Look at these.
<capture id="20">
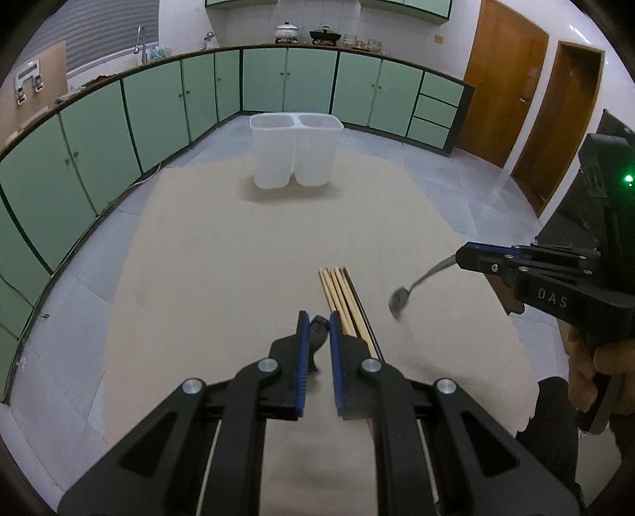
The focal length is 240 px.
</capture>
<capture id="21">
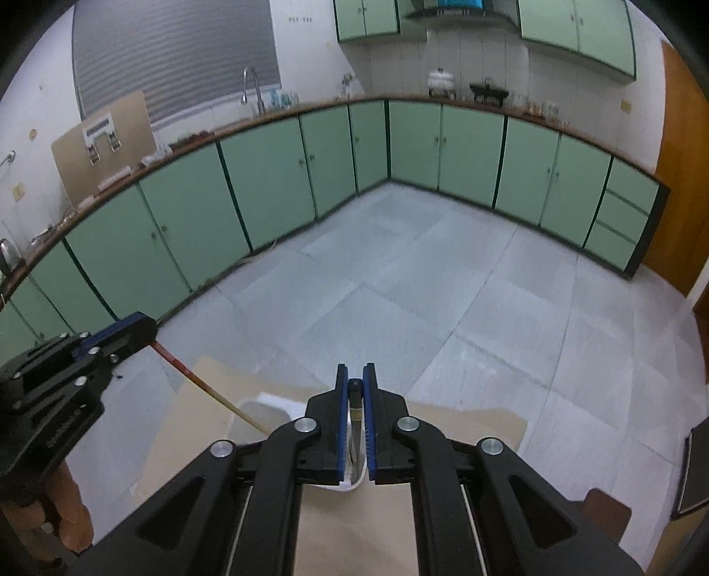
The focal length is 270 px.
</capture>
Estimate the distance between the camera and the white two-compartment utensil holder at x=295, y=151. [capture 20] 14.6 in
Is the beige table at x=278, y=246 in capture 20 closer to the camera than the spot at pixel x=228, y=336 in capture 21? yes
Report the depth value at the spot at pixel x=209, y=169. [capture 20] 17.6 in
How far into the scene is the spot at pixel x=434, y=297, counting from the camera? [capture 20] 12.0 in
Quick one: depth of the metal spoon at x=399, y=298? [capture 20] 11.4 in
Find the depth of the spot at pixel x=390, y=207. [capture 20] 16.6 in
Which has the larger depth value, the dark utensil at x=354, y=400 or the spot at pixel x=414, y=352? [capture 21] the spot at pixel x=414, y=352
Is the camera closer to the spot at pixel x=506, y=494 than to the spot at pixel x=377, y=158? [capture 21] yes
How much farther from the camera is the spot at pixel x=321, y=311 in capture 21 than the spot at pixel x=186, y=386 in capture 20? 46.2 in
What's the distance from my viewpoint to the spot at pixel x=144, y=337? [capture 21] 5.1 in
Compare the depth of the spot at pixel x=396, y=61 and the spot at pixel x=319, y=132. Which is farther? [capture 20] the spot at pixel x=396, y=61
